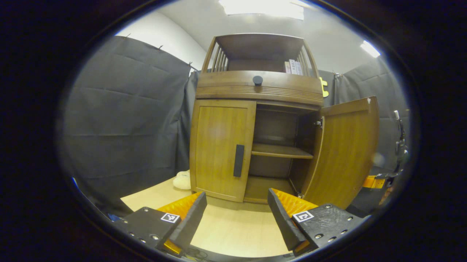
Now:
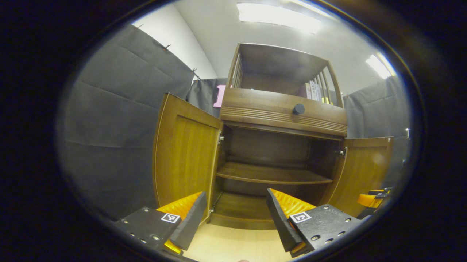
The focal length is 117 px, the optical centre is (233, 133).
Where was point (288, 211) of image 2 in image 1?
on the gripper
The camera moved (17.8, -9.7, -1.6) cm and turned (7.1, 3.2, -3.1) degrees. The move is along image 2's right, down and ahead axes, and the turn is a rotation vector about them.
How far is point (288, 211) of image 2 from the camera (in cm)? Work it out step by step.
In image 1: it moves with the camera, so can't triangulate
Estimated depth: about 7.3 cm
